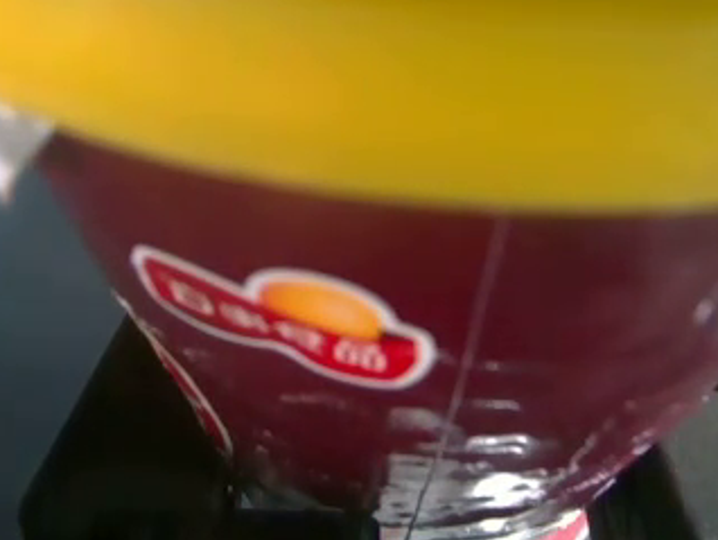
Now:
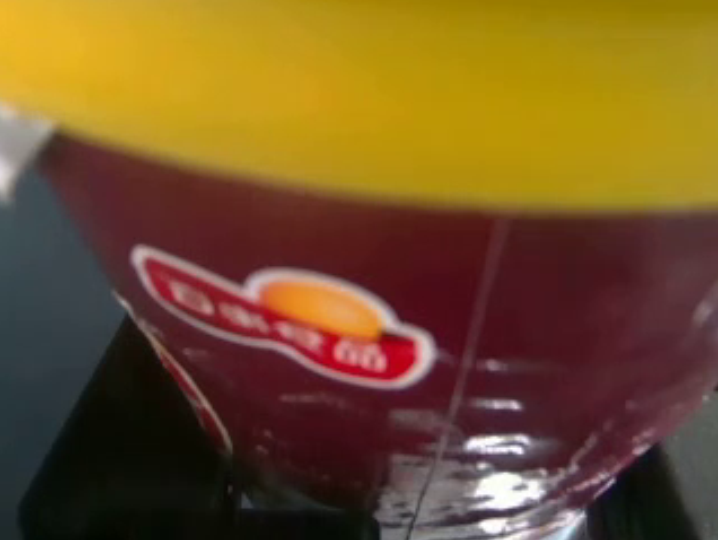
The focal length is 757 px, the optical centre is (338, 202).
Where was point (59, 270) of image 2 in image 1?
[49, 225]
